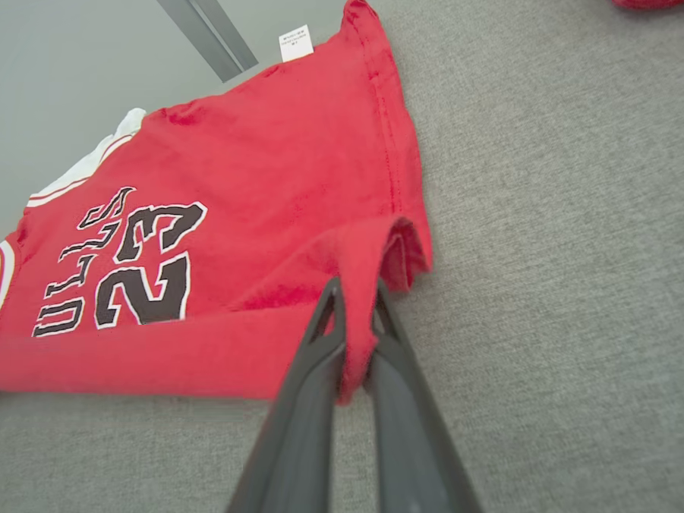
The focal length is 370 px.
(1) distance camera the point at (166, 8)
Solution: 0.585 m.
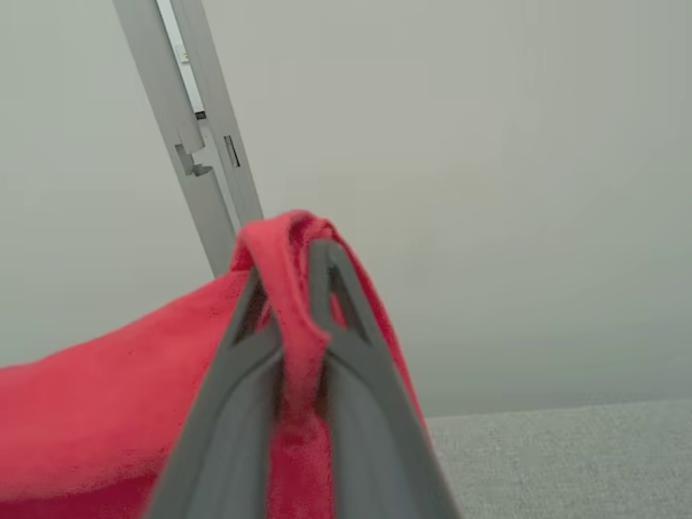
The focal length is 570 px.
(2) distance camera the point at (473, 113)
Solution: 0.544 m.
